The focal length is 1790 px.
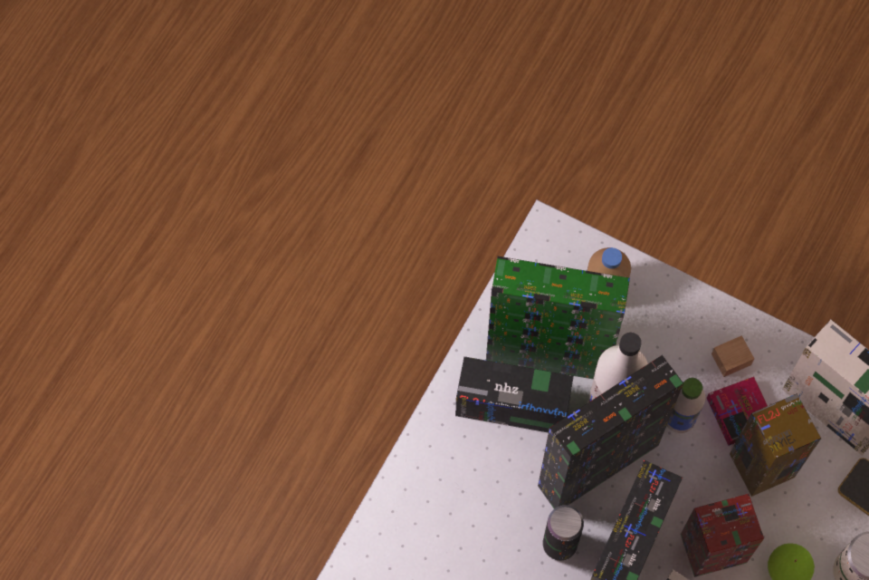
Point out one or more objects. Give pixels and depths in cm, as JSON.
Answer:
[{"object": "bottle", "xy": [687, 406], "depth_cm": 268.4}, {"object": "box", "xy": [512, 394], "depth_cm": 271.4}]

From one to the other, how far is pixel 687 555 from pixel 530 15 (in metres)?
1.689

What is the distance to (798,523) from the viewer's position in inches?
107.77

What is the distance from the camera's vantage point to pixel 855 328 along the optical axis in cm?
377.3

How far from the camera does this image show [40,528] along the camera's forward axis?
3.614 metres

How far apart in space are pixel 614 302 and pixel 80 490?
1.517 m

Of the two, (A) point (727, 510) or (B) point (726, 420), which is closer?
(A) point (727, 510)

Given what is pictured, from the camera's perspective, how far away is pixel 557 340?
269.1 cm

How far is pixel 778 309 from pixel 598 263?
1129 millimetres

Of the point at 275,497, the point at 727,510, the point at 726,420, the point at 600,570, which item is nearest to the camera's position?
the point at 600,570

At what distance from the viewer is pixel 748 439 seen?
2.650 m

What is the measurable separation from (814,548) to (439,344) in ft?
3.982

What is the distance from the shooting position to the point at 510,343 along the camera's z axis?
2741mm

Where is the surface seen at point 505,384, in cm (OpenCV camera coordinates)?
(10.8, 14.4, 272.0)

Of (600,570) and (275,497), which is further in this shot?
(275,497)

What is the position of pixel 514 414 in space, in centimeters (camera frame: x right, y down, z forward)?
(12.2, 19.0, 273.7)

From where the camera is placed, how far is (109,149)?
12.885 ft

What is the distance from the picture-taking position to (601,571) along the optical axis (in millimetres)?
2422
